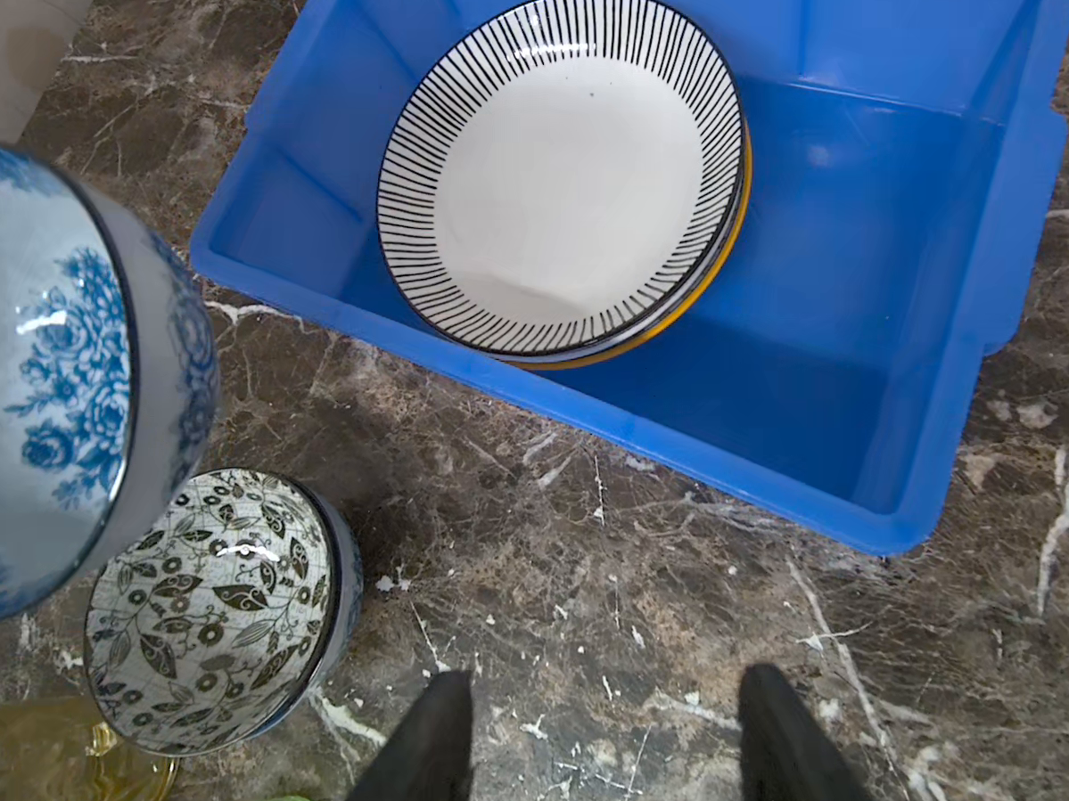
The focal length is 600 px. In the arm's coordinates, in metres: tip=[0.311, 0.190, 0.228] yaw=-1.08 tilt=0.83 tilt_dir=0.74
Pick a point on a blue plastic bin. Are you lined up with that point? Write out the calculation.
Blue plastic bin: at (888, 31)
Going straight down, the gripper lands at: (713, 615)
Gap right in the picture ≈ 0.107 m
Gap up in the picture ≈ 0.255 m
Picture right, in the arm's axes = (cos(yaw), sin(yaw)) = (cos(-1.08), sin(-1.08)) = (0.471, -0.882)
Picture up, in the arm's axes = (-sin(yaw), cos(yaw)) = (0.882, 0.471)
Move = gap right * picture right + gap up * picture up = 0.107 * (0.471, -0.882) + 0.255 * (0.882, 0.471) = (0.275, 0.026) m
Goal = tip + move = (0.311, 0.190) + (0.275, 0.026) = (0.586, 0.216) m
Length of the move = sqrt(0.275^2 + 0.026^2) = 0.276 m
Lined up (within 0.02 m)? 0.276 >= 0.02, so no
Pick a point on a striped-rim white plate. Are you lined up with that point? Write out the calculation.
Striped-rim white plate: at (567, 150)
Going straight down, the gripper lands at: (713, 615)
Gap right in the picture ≈ -0.066 m
Gap up in the picture ≈ 0.238 m
Picture right, in the arm's axes = (cos(yaw), sin(yaw)) = (cos(-1.08), sin(-1.08)) = (0.471, -0.882)
Picture up, in the arm's axes = (-sin(yaw), cos(yaw)) = (0.882, 0.471)
Move = gap right * picture right + gap up * picture up = -0.066 * (0.471, -0.882) + 0.238 * (0.882, 0.471) = (0.179, 0.170) m
Goal = tip + move = (0.311, 0.190) + (0.179, 0.170) = (0.490, 0.360) m
Length of the move = sqrt(0.179^2 + 0.170^2) = 0.247 m
Lined up (within 0.02 m)? 0.247 >= 0.02, so no
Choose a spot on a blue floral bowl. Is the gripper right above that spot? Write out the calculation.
Blue floral bowl: at (14, 398)
Going straight down, the gripper lands at: (713, 615)
Gap right in the picture ≈ -0.209 m
Gap up in the picture ≈ 0.070 m
Picture right, in the arm's axes = (cos(yaw), sin(yaw)) = (cos(-1.08), sin(-1.08)) = (0.471, -0.882)
Picture up, in the arm's axes = (-sin(yaw), cos(yaw)) = (0.882, 0.471)
Move = gap right * picture right + gap up * picture up = -0.209 * (0.471, -0.882) + 0.070 * (0.882, 0.471) = (-0.037, 0.217) m
Goal = tip + move = (0.311, 0.190) + (-0.037, 0.217) = (0.274, 0.407) m
Length of the move = sqrt((-0.037)^2 + 0.217^2) = 0.220 m
Lined up (within 0.02 m)? 0.220 >= 0.02, so no
